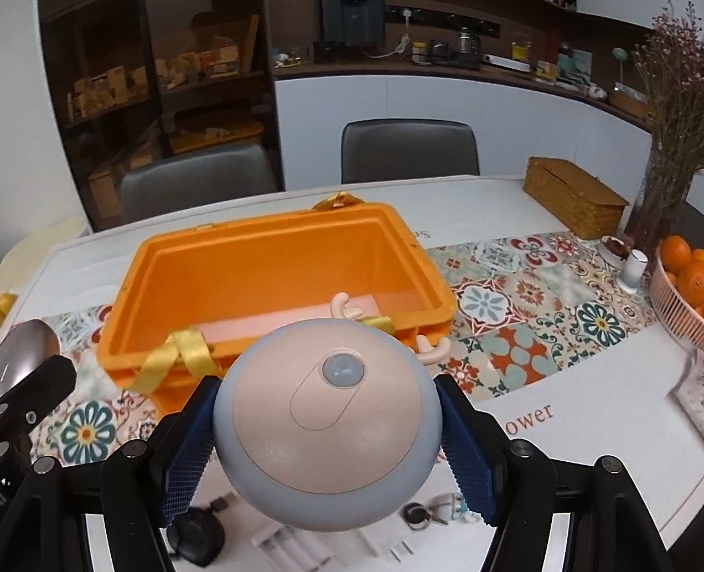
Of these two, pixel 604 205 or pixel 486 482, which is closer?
pixel 486 482

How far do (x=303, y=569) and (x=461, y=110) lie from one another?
4.733 ft

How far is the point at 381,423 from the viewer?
8.5 centimetres

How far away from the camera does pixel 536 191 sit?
751 millimetres

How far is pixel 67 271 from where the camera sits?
0.544 metres

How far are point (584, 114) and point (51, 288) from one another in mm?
2256

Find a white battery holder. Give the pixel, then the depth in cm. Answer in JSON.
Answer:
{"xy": [292, 555], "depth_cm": 22.2}

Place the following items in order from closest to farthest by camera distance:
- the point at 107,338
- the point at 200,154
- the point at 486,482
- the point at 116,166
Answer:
the point at 486,482 < the point at 107,338 < the point at 200,154 < the point at 116,166

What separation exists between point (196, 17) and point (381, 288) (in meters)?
1.443

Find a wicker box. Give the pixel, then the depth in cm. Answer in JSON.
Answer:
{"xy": [574, 200], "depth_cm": 62.0}

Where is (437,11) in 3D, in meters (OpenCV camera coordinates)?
(0.449, -1.342, 1.234)

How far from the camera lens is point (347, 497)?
0.075 m

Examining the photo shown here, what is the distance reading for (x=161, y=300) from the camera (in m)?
0.340

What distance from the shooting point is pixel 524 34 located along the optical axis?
1396 millimetres

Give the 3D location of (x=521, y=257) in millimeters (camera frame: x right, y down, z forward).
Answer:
(307, -52, 564)

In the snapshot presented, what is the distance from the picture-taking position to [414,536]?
242 millimetres

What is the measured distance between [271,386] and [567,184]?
78.4 centimetres

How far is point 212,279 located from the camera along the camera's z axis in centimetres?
38.5

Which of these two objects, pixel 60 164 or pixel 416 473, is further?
pixel 60 164
